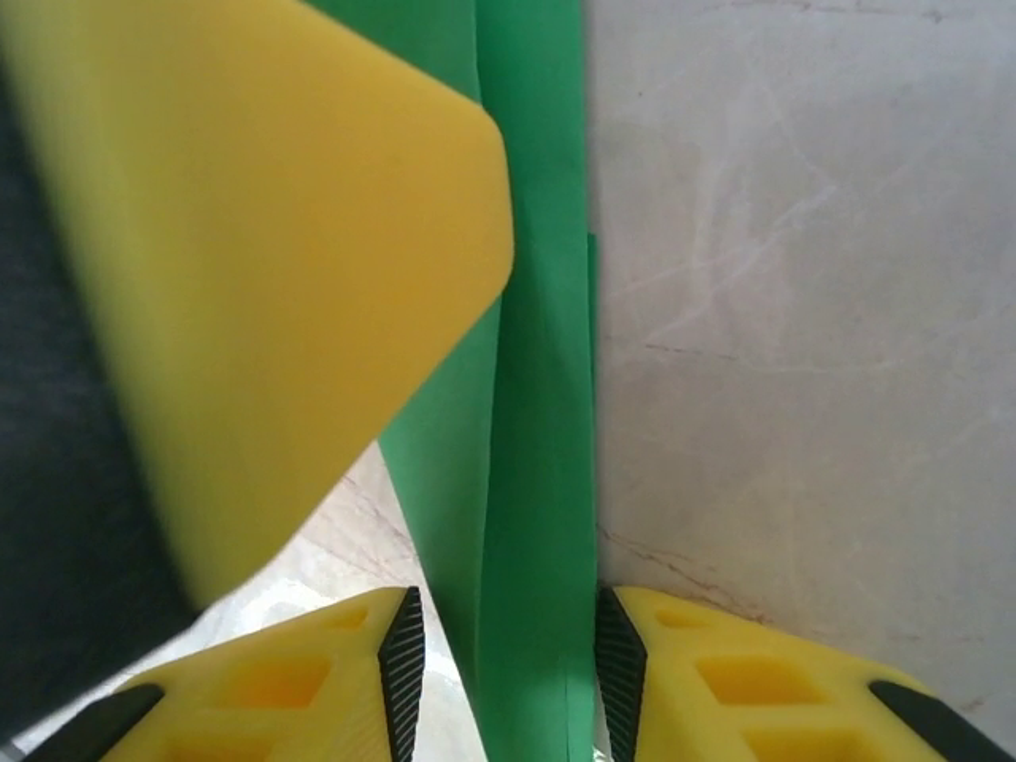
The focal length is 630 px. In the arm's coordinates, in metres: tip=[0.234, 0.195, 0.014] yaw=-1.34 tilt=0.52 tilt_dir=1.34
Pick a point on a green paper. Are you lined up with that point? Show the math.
Green paper: at (488, 451)
Going straight down, the gripper lands at: (516, 611)
Gap right in the image ≈ -0.003 m
Gap up in the image ≈ 0.025 m
Image right, in the arm's axes = (cos(yaw), sin(yaw)) = (cos(-1.34), sin(-1.34)) = (0.229, -0.973)
Image up, in the arm's axes = (-sin(yaw), cos(yaw)) = (0.973, 0.229)
Move = gap right * image right + gap up * image up = -0.003 * (0.229, -0.973) + 0.025 * (0.973, 0.229) = (0.024, 0.009) m
Goal = tip + move = (0.234, 0.195) + (0.024, 0.009) = (0.258, 0.204) m
Distance to move = sqrt(0.024^2 + 0.009^2) = 0.026 m
Lined up (within 0.02 m)? 0.026 >= 0.02, so no
